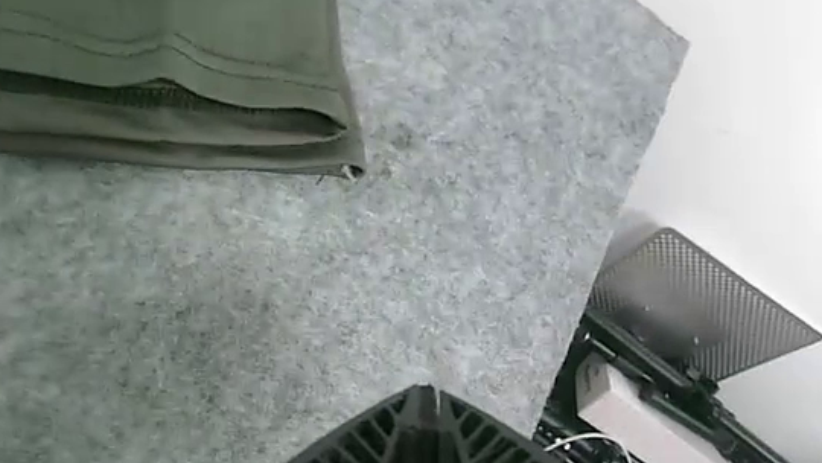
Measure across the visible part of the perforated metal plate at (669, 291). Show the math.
Physical size ~ 18.5 cm
Edges: (621, 259), (765, 361)
Size in pixels = sqrt((765 - 621)**2 + (361 - 259)**2) = 176 px
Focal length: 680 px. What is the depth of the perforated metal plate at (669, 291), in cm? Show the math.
Distance from the camera = focal length * physical size / size in pixels = 680 * 18.5 / 176 = 71.5 cm
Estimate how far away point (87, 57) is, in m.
0.187
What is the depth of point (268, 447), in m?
0.195
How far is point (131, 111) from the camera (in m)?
0.195
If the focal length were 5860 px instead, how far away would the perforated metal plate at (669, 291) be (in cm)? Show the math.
Distance from the camera = focal length * physical size / size in pixels = 5860 * 18.5 / 176 = 616.0 cm
